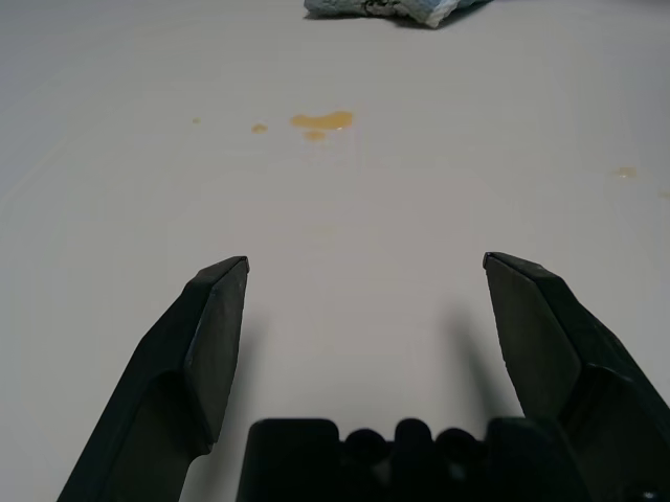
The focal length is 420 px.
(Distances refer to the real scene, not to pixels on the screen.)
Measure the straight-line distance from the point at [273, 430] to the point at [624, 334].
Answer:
13.4 cm.
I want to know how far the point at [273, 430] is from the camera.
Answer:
6.2 cm.
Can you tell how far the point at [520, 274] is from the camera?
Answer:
10.3 cm.
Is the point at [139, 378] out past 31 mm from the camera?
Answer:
Yes.
